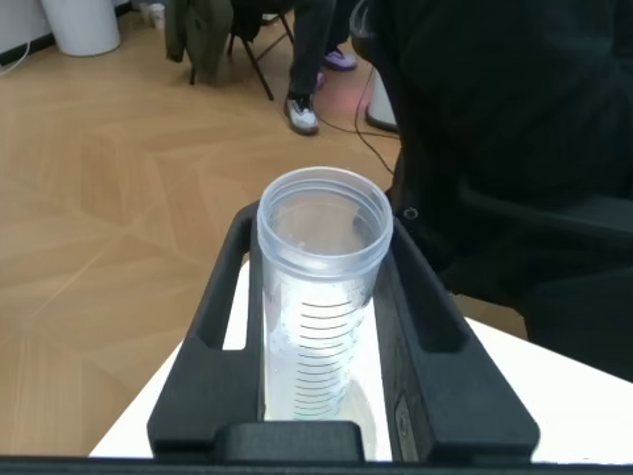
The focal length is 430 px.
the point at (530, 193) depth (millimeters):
507
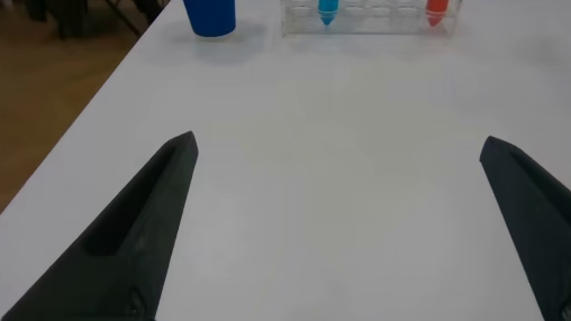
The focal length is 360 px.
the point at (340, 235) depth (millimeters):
263
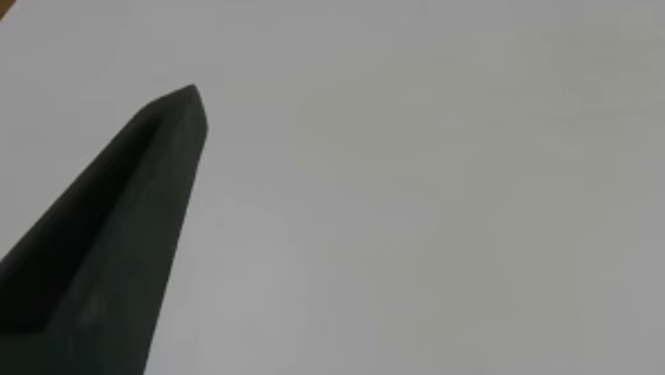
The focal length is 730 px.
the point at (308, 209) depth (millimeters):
300
